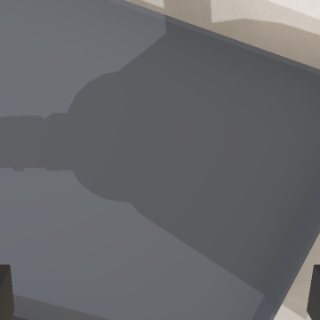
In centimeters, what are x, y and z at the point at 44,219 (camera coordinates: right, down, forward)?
(-6.9, 3.6, 26.9)

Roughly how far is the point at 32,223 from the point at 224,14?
162 mm

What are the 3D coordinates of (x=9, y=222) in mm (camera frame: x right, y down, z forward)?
(-91, 38, 267)

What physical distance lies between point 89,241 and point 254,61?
143mm

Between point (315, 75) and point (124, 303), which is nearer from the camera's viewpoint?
point (315, 75)

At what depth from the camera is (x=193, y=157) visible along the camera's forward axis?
263 mm

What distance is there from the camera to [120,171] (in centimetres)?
26.2

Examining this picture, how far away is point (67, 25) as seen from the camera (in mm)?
233

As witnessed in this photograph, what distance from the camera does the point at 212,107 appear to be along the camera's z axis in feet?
0.83

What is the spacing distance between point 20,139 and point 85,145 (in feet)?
0.12

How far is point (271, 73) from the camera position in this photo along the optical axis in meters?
0.25

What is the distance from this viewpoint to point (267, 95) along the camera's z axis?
0.25 metres

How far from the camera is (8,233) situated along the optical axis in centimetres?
27.0

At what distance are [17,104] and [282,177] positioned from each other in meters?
0.16

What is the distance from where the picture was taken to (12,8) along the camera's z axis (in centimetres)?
22.7
